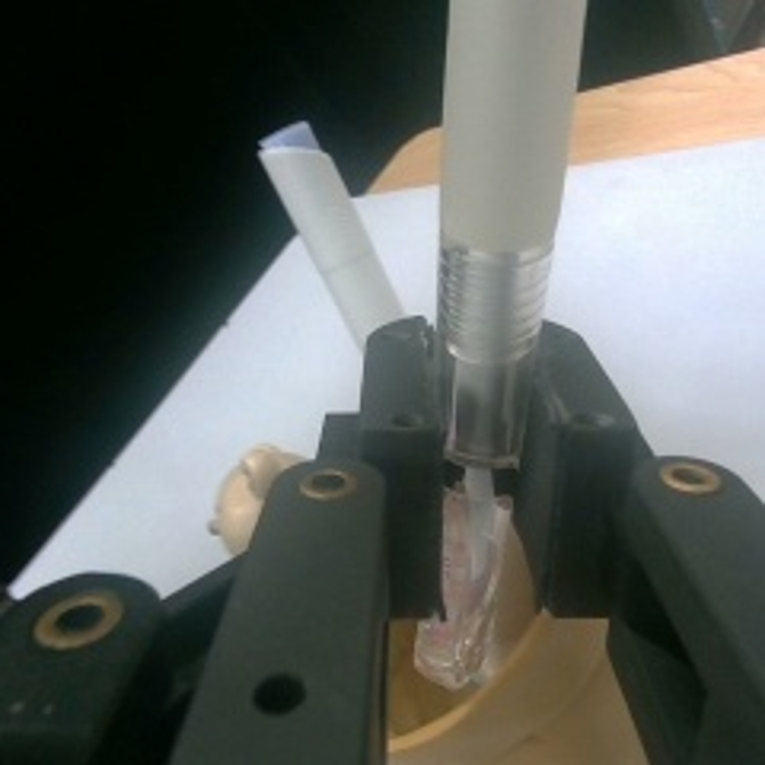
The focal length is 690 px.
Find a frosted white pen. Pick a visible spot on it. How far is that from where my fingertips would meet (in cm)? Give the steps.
Where the fingertips would meet: at (473, 435), depth ≈ 11.2 cm
Frosted white pen: at (511, 68), depth ≈ 7.2 cm
Forward = object depth − fingertip depth = 7.2 − 11.2 = -4.0 cm
Right of the fingertips ≈ 0.1 cm
Down from the fingertips ≈ -4.1 cm
Straight-line distance = √(forward² + right² + down²) = √((-4.0)² + 0.1² + (-4.1)²) = 5.7 cm
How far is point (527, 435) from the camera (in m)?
0.095
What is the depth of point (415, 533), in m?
0.084
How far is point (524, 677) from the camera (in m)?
0.115
